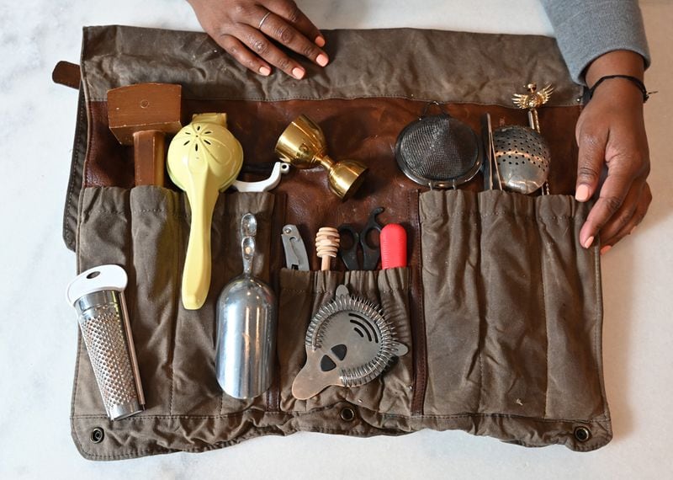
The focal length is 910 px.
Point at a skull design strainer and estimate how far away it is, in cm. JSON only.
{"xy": [346, 345], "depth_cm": 95.9}
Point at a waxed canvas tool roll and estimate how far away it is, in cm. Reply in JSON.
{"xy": [442, 304], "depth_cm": 97.5}
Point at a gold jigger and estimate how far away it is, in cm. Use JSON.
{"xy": [315, 153], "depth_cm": 101.9}
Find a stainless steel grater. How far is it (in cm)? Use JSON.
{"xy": [108, 338], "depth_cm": 94.9}
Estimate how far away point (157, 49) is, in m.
1.09
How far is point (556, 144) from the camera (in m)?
1.07
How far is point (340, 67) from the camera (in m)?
1.09
